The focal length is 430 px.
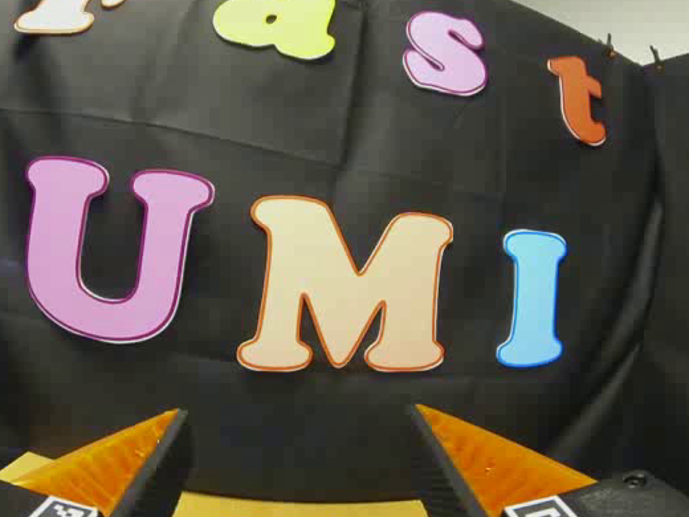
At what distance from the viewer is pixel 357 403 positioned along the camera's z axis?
2.072ft

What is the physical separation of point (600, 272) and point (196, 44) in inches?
35.52

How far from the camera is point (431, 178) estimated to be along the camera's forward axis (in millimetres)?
700

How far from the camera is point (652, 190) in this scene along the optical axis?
77.5 centimetres

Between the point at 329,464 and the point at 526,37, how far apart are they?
3.695 ft

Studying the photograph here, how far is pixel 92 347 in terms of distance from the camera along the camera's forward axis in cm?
55.1

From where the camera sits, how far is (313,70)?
0.679 m

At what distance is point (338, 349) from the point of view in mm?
620

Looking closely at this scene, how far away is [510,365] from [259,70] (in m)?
0.721

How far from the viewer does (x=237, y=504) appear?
59.7 cm

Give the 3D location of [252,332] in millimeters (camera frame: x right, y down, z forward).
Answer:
(-133, 124, 600)

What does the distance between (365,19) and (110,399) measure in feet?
3.035

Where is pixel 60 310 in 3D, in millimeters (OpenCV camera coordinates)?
(-429, 100, 537)

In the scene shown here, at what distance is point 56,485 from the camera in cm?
7.7

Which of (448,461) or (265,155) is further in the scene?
(265,155)

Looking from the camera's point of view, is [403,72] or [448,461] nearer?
[448,461]

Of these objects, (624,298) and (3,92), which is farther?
(624,298)

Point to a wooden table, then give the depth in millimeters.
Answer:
(317, 513), 604 millimeters
